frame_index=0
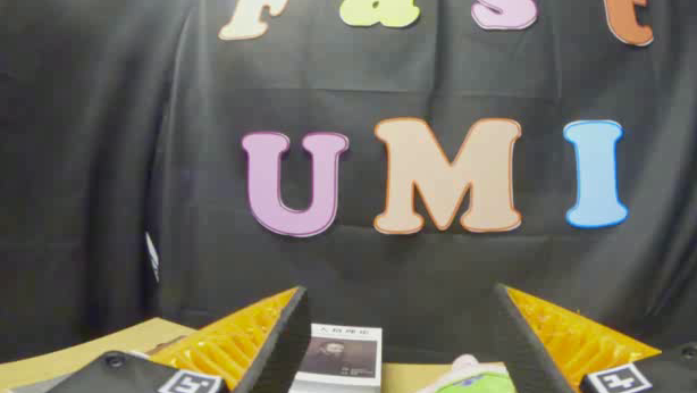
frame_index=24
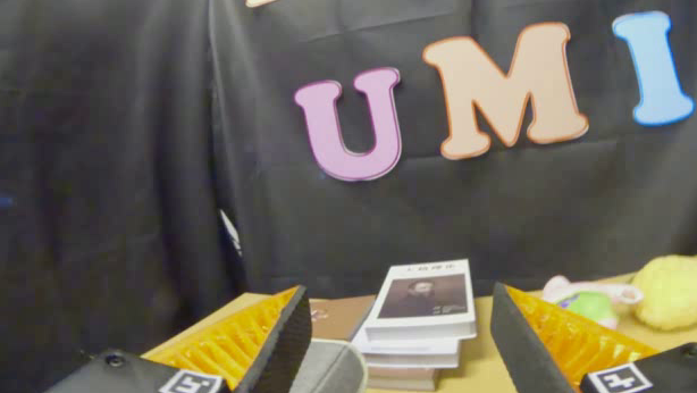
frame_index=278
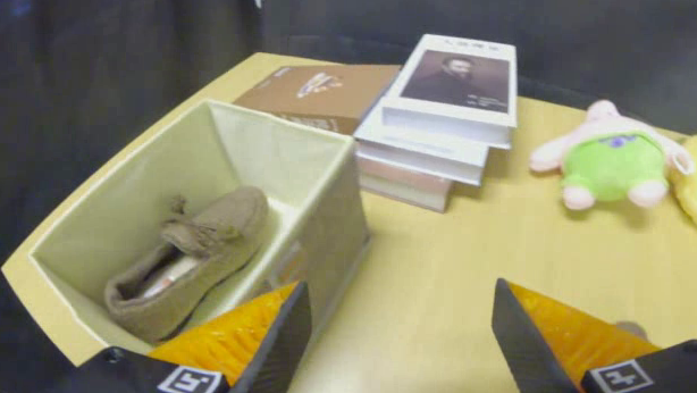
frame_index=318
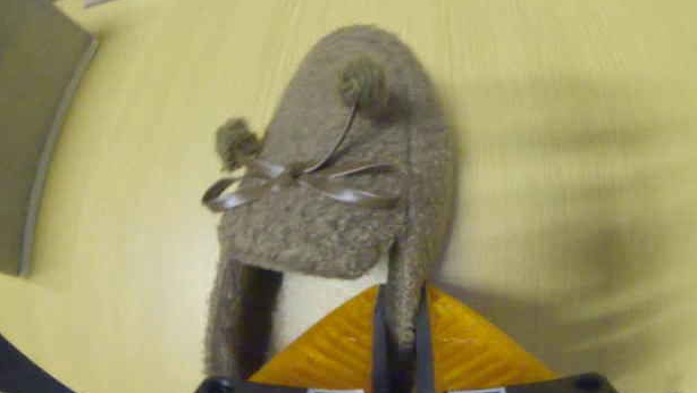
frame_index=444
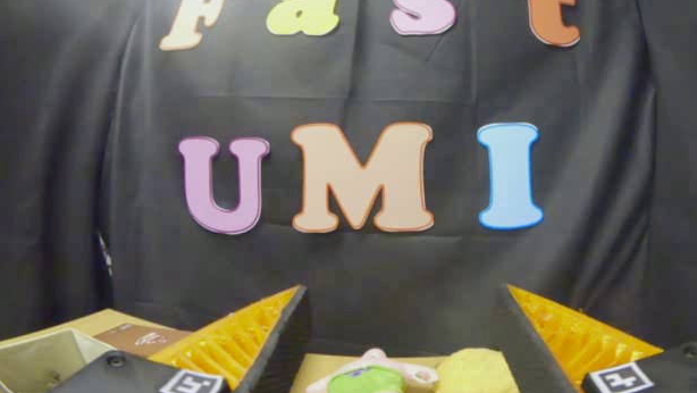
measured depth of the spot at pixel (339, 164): 103 cm.
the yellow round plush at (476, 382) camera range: 54 cm.
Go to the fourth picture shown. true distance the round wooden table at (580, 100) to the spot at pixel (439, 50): 10 cm.
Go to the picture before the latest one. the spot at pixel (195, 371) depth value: 21 cm.
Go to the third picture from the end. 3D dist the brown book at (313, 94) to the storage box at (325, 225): 35 cm.
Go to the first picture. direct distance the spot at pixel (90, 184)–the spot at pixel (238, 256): 49 cm.
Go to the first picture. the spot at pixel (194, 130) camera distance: 111 cm.
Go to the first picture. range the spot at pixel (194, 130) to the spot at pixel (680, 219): 147 cm.
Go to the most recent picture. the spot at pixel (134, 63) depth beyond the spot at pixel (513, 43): 19 cm.
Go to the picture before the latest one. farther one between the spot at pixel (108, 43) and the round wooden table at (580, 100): The spot at pixel (108, 43).
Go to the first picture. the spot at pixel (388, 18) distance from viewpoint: 100 cm.
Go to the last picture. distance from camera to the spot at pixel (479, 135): 96 cm.
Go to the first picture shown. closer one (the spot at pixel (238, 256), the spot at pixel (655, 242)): The spot at pixel (655, 242).
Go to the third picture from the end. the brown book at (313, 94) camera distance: 58 cm.
